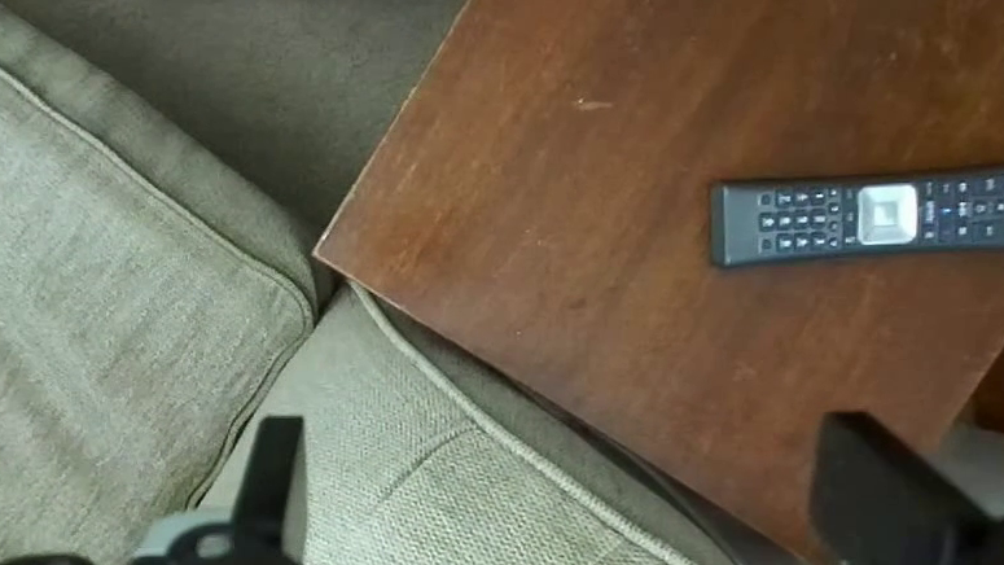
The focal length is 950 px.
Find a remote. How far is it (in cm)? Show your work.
Position in the image: (964, 210)
Endpoints: (873, 177), (877, 253)
Size in pixels = √((877 - 873)² + (253 - 177)²) = 76 px
Physical size ≈ 4.5 cm
Depth = focal length · physical size / size in pixels = 950 · 4.5 / 76 = 56.2 cm
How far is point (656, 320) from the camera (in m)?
0.583
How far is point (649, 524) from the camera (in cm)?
49.7
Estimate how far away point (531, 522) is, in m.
0.480
